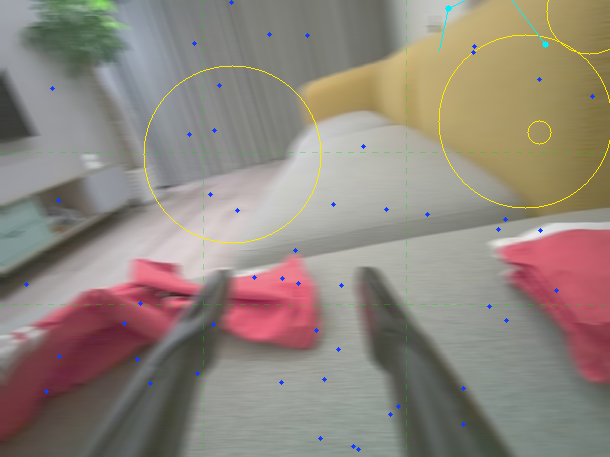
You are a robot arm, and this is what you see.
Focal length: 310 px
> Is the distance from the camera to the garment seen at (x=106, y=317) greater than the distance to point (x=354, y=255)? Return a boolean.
false
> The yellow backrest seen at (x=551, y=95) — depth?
Measured from the camera, the yellow backrest seen at (x=551, y=95) is 19.4 in away.
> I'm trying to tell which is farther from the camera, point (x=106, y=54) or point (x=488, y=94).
Between point (x=106, y=54) and point (x=488, y=94), the greater distance from the camera belongs to point (x=106, y=54).
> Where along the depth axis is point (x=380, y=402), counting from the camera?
The z-distance from the camera to point (x=380, y=402) is 7.5 in.
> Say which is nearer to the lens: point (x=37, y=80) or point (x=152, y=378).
Between point (x=152, y=378) and point (x=37, y=80), the nearer to the camera turns out to be point (x=152, y=378).
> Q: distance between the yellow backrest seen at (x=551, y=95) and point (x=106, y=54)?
A straight line from the yellow backrest seen at (x=551, y=95) to point (x=106, y=54) would be 131.9 in long.
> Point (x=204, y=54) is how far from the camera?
From where the picture was taken, point (x=204, y=54) is about 132.8 in away.
